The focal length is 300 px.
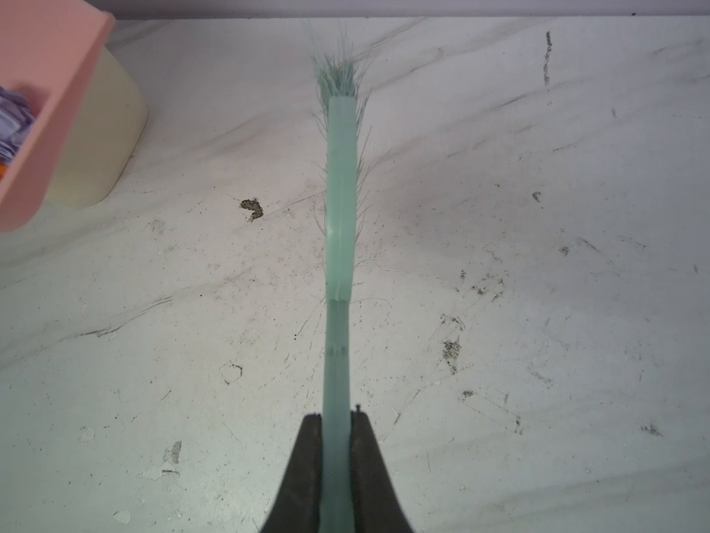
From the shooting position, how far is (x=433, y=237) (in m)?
0.313

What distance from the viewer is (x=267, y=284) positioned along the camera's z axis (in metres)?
0.316

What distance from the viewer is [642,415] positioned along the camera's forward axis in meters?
0.262

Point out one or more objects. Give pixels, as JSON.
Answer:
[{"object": "green brush", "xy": [340, 184]}]

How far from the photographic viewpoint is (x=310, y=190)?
339mm

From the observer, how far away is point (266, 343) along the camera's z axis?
0.301 metres

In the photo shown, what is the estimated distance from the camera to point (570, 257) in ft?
0.974

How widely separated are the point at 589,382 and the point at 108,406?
0.459m

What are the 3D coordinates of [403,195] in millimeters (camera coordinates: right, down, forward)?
(51, -72, 327)

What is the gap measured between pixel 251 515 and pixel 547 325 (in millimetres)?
308

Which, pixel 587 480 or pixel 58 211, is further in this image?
pixel 58 211

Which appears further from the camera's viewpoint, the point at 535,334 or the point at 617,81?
the point at 617,81

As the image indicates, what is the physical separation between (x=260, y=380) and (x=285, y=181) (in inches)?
8.11

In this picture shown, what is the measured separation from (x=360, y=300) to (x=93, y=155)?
0.351m

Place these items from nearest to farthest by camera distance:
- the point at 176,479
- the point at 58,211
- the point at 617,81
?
the point at 176,479
the point at 617,81
the point at 58,211

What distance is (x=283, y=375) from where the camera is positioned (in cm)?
29.2

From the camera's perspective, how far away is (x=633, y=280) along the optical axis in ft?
0.942

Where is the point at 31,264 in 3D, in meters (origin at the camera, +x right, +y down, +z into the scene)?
(-0.414, -0.003, 0.350)
